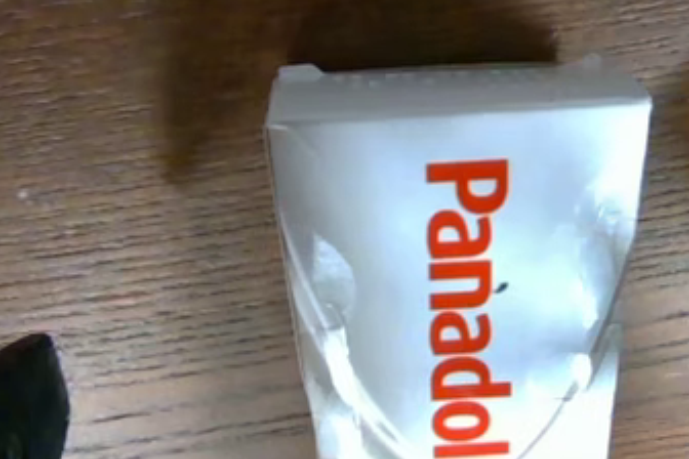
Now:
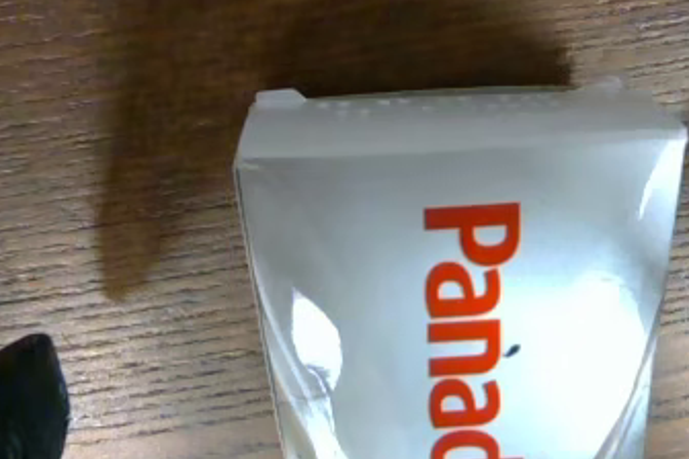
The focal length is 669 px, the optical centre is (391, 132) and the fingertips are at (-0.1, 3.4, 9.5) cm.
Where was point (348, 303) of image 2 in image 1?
[360, 246]
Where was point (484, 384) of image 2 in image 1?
[478, 316]
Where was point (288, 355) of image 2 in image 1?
[309, 291]
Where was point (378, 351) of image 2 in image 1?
[386, 287]
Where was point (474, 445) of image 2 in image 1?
[469, 370]
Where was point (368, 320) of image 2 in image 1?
[377, 260]
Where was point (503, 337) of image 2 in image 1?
[494, 275]
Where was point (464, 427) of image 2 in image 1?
[460, 354]
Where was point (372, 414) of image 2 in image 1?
[380, 343]
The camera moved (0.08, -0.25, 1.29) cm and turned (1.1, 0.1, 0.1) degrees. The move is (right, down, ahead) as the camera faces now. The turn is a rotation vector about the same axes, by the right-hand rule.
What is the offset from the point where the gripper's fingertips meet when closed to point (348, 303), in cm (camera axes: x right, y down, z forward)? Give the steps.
In image 1: (360, 246)
Lens distortion: small
Without the rotation = (360, 246) rotated by (-1.1, -0.1, -0.1) degrees = (359, 259)
Shift in y = 259 - 303 = -44 px
Pixels from centre = 259 - 132 = 127 px
Depth = (focal length * move down - pixels from centre * move ahead) / shift = (669 * (-0.25) - 127 * 1.29) / (-44) = (-167.25 - 163.83) / (-44) = -331.08 / (-44) = 7.5 cm
Right of the camera = (x - centre x) * depth / focal length = (348 - 391) * 7.5 / 669 = -0.5 cm
Down from the camera = (y - centre y) * depth / focal length = (303 - 132) * 7.5 / 669 = 1.9 cm
From the fingertips = (right, down, depth) - fingertips = (-0.5, 1.9, 7.5) - (-0.1, 3.4, 9.5) = (-0.4, -1.5, -2.0) cm
Between the fingers? no
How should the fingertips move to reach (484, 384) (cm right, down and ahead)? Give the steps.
In image 1: (478, 316)
Lens distortion: small
Without the rotation = (478, 316) rotated by (-1.1, -0.1, -0.1) degrees = (478, 330)
Shift in y = 330 - 384 = -54 px
Pixels from centre = 330 - 132 = 198 px
Depth = (focal length * move down - pixels from centre * move ahead) / shift = (669 * (-0.25) - 198 * 1.29) / (-54) = (-167.25 - 255.42) / (-54) = -422.67 / (-54) = 7.8 cm
Right of the camera = (x - centre x) * depth / focal length = (484 - 391) * 7.8 / 669 = 1.1 cm
Down from the camera = (y - centre y) * depth / focal length = (384 - 132) * 7.8 / 669 = 2.9 cm
From the fingertips = (right, down, depth) - fingertips = (1.1, 2.9, 7.8) - (-0.1, 3.4, 9.5) = (1.2, -0.5, -1.7) cm
Between the fingers? maybe
